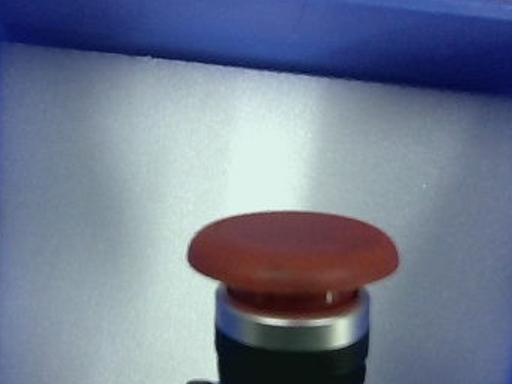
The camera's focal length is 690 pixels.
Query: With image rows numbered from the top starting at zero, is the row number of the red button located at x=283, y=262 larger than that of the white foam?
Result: Yes.
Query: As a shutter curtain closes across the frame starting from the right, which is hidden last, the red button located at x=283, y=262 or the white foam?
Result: The white foam.
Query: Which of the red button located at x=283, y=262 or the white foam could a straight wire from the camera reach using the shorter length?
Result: The red button.
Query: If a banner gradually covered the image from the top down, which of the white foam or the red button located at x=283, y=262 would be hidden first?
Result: The white foam.
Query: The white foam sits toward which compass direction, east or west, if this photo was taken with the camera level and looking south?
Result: East.
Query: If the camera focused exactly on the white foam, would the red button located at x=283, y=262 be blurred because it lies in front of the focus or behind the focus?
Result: In front of the focus.
